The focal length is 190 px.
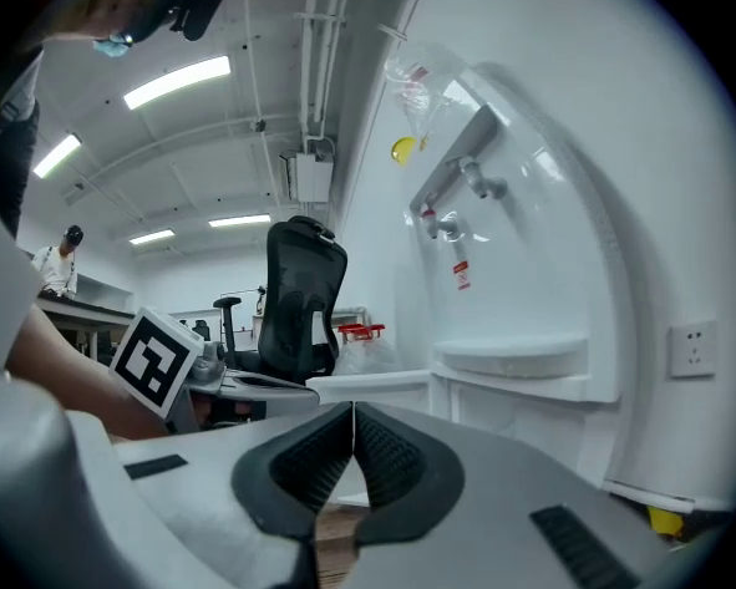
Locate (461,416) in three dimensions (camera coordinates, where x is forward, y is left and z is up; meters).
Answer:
(0.298, -0.180, -0.228)

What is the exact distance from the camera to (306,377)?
725 mm

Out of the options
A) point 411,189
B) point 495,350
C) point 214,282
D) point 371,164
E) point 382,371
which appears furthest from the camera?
point 214,282

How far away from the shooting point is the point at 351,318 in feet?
5.614

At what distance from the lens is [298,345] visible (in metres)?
0.764

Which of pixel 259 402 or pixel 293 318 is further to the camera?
pixel 293 318

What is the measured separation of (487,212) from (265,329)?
0.783m

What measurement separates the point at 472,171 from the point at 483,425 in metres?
0.381

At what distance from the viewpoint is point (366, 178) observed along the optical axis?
5.261ft

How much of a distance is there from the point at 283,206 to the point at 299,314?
3444mm

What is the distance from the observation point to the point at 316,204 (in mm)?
3493

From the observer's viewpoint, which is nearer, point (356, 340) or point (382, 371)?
point (382, 371)

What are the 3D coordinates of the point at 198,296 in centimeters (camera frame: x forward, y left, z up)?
(346.4, 395.0, -0.2)

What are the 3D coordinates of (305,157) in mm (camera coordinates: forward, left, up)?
(2150, 805, 1846)

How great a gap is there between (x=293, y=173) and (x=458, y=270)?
118.48 inches

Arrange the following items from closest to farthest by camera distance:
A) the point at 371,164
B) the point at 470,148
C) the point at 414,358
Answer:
the point at 470,148 → the point at 414,358 → the point at 371,164

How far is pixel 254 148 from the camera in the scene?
2.262 m

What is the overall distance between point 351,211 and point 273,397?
94.89 inches

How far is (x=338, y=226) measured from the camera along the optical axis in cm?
336.0

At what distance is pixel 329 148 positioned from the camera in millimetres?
2309

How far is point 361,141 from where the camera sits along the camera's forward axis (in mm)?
1620

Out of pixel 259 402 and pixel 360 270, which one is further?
pixel 360 270

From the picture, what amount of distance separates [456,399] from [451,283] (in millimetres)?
219
